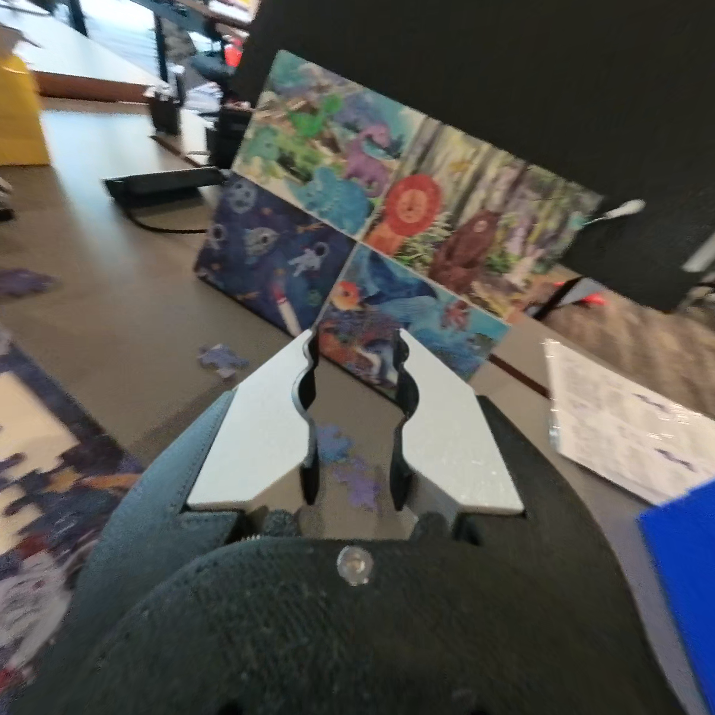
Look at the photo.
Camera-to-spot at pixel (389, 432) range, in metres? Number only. 0.264
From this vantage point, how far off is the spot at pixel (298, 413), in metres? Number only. 0.086
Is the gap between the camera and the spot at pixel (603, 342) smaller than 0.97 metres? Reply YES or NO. NO
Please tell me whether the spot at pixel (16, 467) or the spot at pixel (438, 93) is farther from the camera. spot at pixel (438, 93)
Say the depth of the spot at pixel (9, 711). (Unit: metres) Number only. 0.120
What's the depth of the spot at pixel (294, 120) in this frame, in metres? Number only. 0.272
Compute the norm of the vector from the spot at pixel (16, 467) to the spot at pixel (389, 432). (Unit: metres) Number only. 0.242
